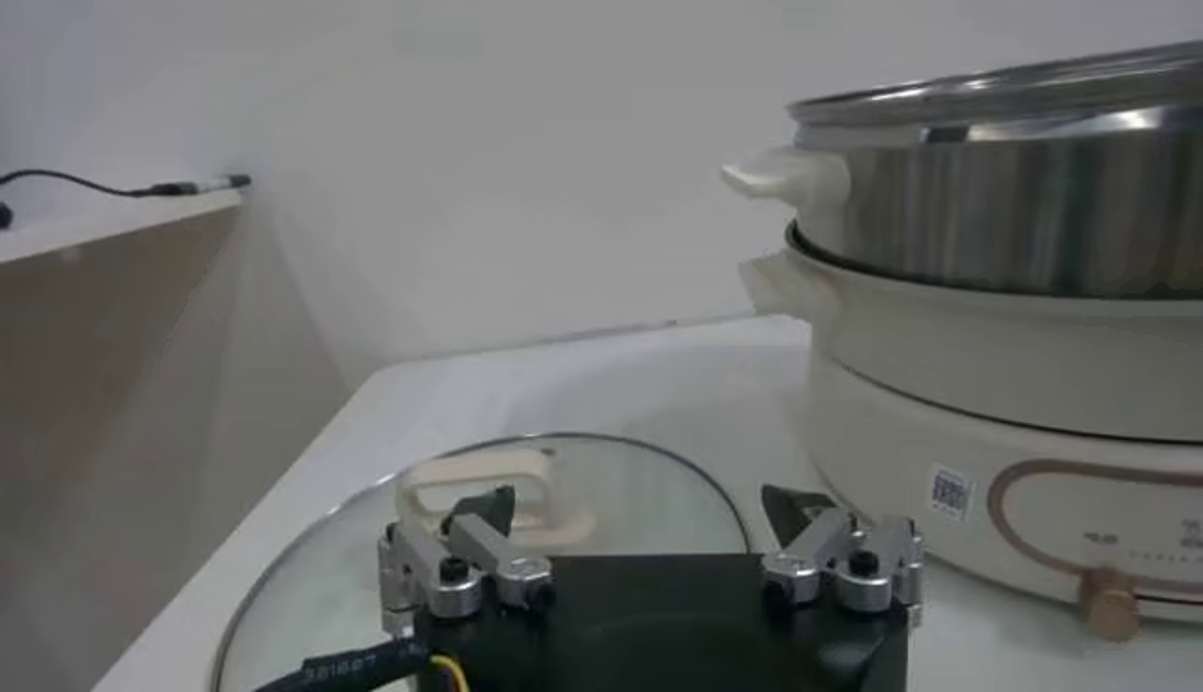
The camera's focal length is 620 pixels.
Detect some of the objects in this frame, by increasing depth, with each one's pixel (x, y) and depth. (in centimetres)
glass pot lid: [1171, 74], 18.4 cm
stainless steel steamer pot: [1083, 177], 20.6 cm
white electric cooker: [997, 277], 23.5 cm
glass pot lid: [579, 493], 40.2 cm

